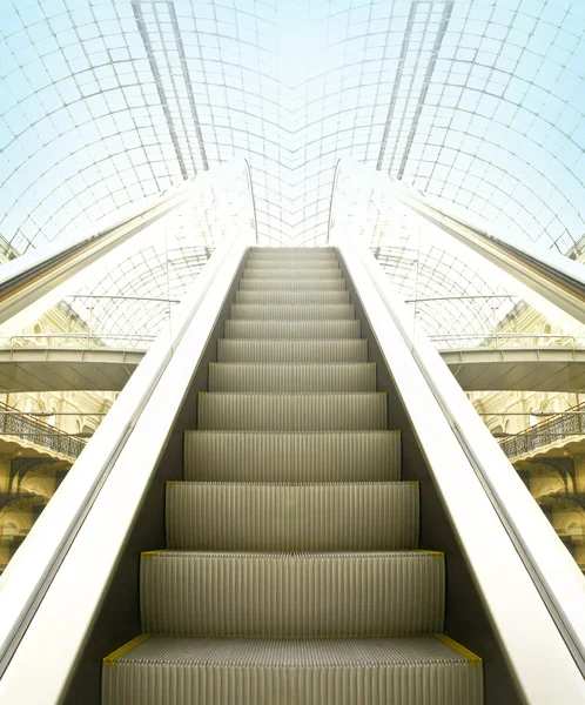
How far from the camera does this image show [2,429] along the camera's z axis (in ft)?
57.5

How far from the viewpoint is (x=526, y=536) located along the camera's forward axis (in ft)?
7.48

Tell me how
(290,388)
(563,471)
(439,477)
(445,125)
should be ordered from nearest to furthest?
(439,477) < (290,388) < (563,471) < (445,125)

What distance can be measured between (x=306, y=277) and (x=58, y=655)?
7.59 m

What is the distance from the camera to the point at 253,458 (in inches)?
157

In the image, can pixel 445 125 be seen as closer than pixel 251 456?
No

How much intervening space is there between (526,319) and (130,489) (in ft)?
31.6

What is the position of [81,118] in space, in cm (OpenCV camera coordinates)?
(-1219, -1355, 3809)

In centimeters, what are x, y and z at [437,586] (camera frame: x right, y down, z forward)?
(64, 103, 290)

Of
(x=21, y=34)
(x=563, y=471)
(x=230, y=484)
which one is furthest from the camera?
(x=21, y=34)

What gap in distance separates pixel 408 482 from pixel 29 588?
81.2 inches

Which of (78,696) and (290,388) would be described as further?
(290,388)

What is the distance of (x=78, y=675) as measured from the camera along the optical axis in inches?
81.8

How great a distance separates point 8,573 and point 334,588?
1397 millimetres

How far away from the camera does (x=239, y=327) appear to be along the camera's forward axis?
656 centimetres

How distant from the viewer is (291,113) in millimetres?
41406

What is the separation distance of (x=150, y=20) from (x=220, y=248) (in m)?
29.8

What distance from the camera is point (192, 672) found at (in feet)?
7.85

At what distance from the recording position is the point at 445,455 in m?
2.84

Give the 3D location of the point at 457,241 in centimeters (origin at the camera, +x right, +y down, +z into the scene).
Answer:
(138, -93, 549)

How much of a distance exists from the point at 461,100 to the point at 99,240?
125 ft

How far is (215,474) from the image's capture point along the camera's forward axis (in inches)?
158

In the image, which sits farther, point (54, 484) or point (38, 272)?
point (54, 484)
